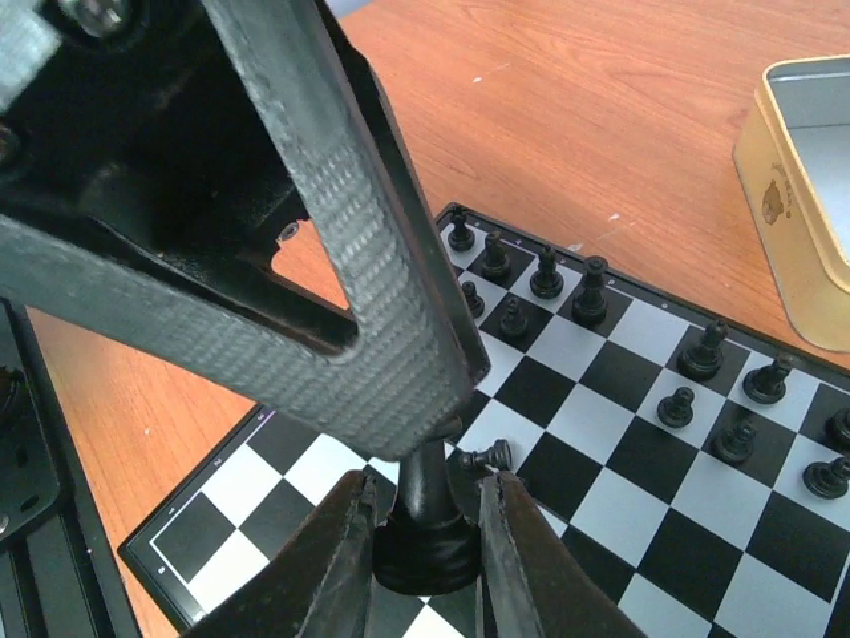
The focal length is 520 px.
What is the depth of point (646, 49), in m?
0.458
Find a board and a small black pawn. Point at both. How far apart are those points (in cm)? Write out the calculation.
Board: pixel (707, 548), depth ≈ 21.6 cm
Small black pawn: pixel (825, 479), depth ≈ 21.6 cm
Difference across the image ≈ 5.7 cm
Depth difference = 21.6 - 21.6 = 0.0 cm
Straight-line distance = sqrt(difference across the image^2 + depth difference^2) = sqrt(5.7^2 + 0.0^2) = 5.7 cm
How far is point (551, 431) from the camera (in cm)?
25.6
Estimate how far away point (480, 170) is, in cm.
39.9
